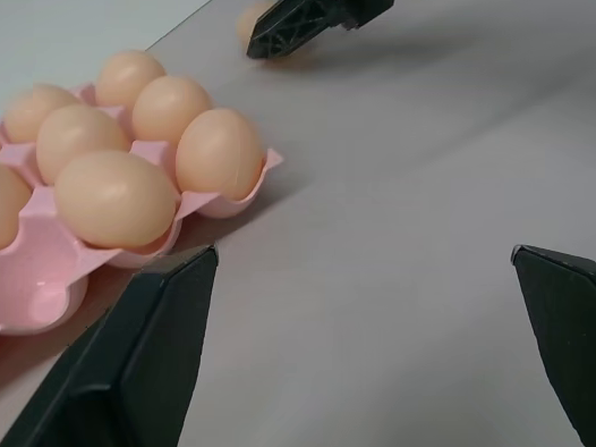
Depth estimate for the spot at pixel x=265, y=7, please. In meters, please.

Roughly 0.304 m

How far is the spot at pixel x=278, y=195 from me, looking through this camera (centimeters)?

Roughly 23.2 cm

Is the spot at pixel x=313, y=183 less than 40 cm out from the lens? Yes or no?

Yes

